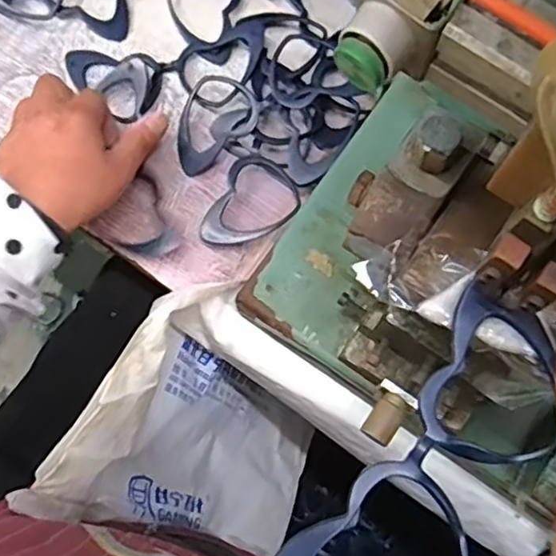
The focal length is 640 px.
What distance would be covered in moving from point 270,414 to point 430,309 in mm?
431

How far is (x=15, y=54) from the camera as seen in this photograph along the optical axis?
51.1 centimetres

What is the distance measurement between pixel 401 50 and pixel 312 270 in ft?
0.729

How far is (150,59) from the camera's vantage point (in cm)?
49.9

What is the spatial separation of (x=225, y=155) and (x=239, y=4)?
124 mm

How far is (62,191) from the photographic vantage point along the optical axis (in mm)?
403

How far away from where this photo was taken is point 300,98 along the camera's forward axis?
1.533 feet

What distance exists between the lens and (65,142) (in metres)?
0.417

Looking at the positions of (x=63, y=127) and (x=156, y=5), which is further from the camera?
(x=156, y=5)

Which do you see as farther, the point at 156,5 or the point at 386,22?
the point at 156,5

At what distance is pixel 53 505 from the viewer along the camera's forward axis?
391 millimetres

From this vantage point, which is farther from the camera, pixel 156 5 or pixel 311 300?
pixel 156 5

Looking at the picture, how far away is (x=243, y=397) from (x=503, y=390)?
387 millimetres

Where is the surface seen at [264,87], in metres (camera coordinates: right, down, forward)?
(-0.010, -0.142, 0.485)

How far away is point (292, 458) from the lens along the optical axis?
2.307ft

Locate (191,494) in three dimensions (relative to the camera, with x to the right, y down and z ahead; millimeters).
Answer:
(-78, 195, 573)

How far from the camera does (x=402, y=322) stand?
324 mm

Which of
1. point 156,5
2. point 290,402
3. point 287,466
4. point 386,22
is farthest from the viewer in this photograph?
point 287,466

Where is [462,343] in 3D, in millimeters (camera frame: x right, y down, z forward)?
(74, 26, 253)

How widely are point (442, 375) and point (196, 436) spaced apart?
0.370m

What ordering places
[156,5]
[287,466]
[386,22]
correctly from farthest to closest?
1. [287,466]
2. [156,5]
3. [386,22]

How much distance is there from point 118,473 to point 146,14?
35.2cm

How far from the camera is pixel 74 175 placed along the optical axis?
0.409 metres
